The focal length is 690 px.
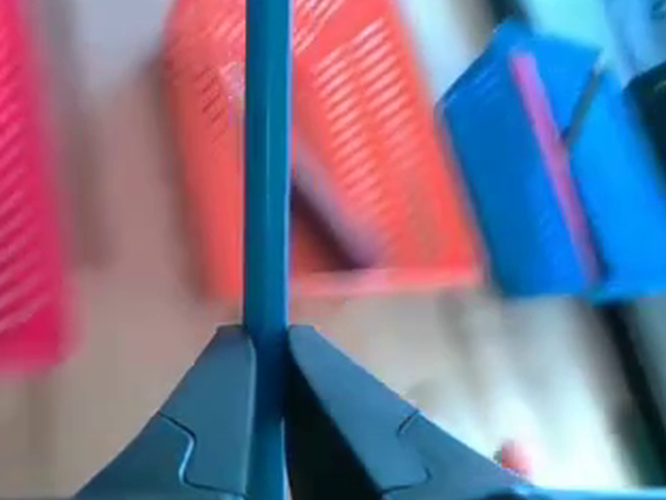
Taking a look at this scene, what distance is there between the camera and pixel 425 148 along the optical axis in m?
0.322

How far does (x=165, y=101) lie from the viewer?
29.7 centimetres

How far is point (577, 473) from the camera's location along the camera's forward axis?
394mm

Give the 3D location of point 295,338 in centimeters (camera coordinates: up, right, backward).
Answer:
(-1.3, -0.6, -9.9)

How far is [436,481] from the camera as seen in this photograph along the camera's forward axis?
6.4 cm

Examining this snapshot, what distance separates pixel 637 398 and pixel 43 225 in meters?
0.389

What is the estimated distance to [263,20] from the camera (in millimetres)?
95

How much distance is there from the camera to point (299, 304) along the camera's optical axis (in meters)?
0.309

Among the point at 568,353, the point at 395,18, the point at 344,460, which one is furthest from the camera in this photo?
the point at 568,353

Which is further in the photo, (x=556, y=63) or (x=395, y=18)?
(x=556, y=63)

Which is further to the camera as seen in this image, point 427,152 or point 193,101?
point 427,152

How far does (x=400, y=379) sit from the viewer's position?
333mm

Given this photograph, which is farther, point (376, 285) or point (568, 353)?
point (568, 353)

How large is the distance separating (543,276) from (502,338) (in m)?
0.040

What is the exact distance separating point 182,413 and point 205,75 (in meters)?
0.212

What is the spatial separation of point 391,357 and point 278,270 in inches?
9.61

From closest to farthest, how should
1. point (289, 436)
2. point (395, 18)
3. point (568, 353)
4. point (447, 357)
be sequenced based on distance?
point (289, 436)
point (395, 18)
point (447, 357)
point (568, 353)

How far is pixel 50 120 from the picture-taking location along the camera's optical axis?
10.15 inches

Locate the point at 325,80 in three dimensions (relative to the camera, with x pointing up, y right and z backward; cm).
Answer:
(8.6, -0.5, -35.5)

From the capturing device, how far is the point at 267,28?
9.5cm

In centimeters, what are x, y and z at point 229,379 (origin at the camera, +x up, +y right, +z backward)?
(-1.6, -1.3, -8.3)

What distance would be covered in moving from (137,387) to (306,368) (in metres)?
0.174

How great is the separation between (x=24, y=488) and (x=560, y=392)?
300 mm
